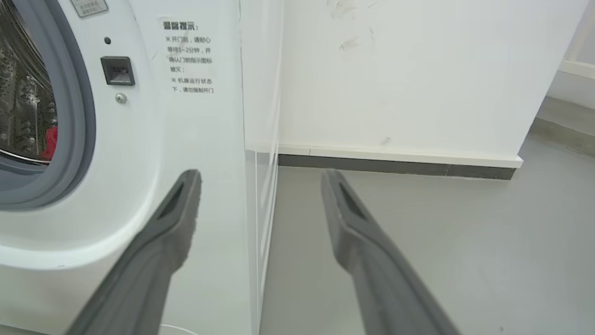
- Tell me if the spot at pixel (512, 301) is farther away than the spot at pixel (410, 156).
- Nope
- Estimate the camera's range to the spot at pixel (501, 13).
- 71.5 centimetres
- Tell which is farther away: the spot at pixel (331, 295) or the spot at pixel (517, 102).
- The spot at pixel (517, 102)
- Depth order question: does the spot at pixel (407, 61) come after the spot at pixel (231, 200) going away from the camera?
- Yep
